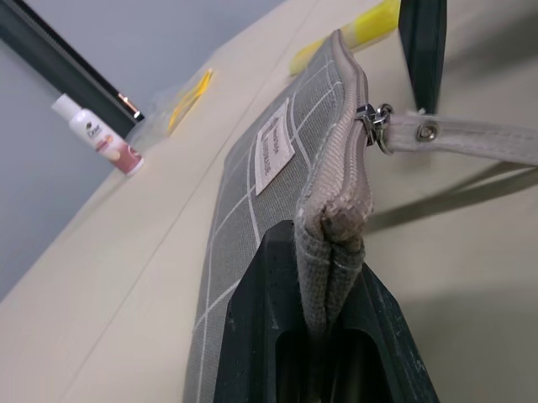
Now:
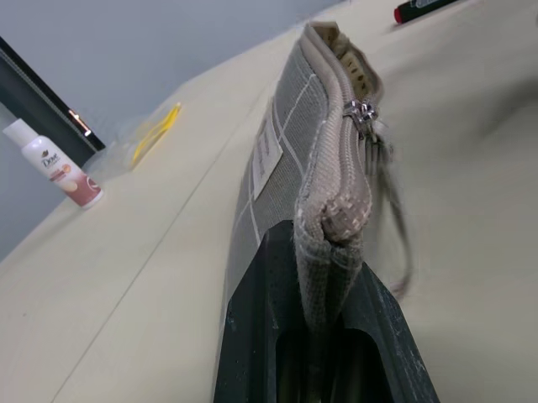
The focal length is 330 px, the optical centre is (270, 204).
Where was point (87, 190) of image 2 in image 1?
[129, 158]
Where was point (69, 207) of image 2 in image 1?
[117, 176]
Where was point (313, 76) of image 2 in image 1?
moved
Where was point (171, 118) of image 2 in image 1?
[205, 83]
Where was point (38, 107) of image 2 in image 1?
[78, 86]
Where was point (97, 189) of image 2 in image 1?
[139, 156]
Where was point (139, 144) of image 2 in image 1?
[175, 111]
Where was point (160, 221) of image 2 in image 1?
[201, 178]
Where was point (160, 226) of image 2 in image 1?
[201, 183]
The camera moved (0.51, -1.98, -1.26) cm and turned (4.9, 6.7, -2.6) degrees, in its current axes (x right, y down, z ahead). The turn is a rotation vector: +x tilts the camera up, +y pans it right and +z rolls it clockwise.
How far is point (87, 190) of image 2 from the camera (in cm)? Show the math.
In image 1: (129, 158)
Lens distortion: small
Without the rotation = (129, 158) rotated by (-4.9, -6.7, 2.6) degrees = (84, 177)
Parallax in y = 177 - 190 = -13 px
Pixels from centre = 177 - 204 = -27 px
Depth = (focal length * move down - pixels from centre * move ahead) / parallax = (330 * (-1.98) - (-27) * (-1.26)) / (-13) = (-653.4 - 34.02) / (-13) = -687.42 / (-13) = 52.9 cm
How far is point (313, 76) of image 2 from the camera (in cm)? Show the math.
In image 1: it moved, so can't triangulate
Depth ≈ 12.2 cm
